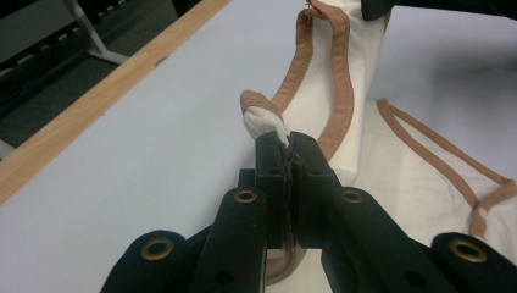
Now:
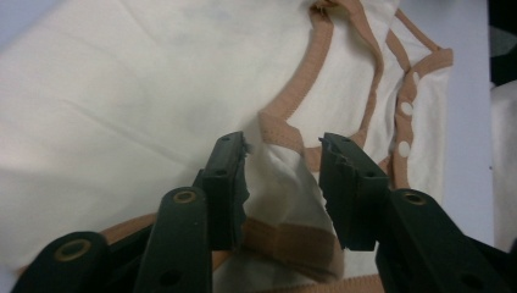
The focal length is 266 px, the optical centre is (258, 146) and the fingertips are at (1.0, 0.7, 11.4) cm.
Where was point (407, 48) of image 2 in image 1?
[471, 183]
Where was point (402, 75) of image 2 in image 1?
[471, 210]
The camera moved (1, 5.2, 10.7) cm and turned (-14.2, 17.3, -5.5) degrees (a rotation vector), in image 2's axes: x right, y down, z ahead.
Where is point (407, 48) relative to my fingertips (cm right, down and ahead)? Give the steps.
In image 1: (471, 183)
Lens distortion: small
Without the rotation = (471, 183) rotated by (14.2, -17.3, 5.5) degrees = (360, 129)
Parallax in y = 129 - 48 = 81 px
Pixels from centre = 129 - 146 = -17 px
Depth = (focal length * move down - pixels from centre * move ahead) / parallax = (266 * 5.2 - (-17) * 10.7) / 81 = (1383.2 - (-181.9)) / 81 = 1565.1 / 81 = 19.3 cm
Right of the camera ~ 11.0 cm
Down from the camera ~ -7.2 cm
Offset = (right, down, depth) - fingertips = (11.0, -7.2, 19.3) - (1.0, 0.7, 11.4) = (10.0, -7.9, 7.9) cm
Would the fingertips close on that exact spot? no
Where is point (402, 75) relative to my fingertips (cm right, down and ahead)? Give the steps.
In image 1: (471, 210)
Lens distortion: small
Without the rotation = (471, 210) rotated by (14.2, -17.3, 5.5) degrees = (355, 151)
Parallax in y = 151 - 75 = 76 px
Pixels from centre = 151 - 146 = 5 px
Depth = (focal length * move down - pixels from centre * move ahead) / parallax = (266 * 5.2 - 5 * 10.7) / 76 = (1383.2 - 53.5) / 76 = 1329.7 / 76 = 17.5 cm
Right of the camera ~ 9.6 cm
Down from the camera ~ -4.8 cm
Offset = (right, down, depth) - fingertips = (9.6, -4.8, 17.5) - (1.0, 0.7, 11.4) = (8.6, -5.5, 6.1) cm
Would the fingertips close on that exact spot? no
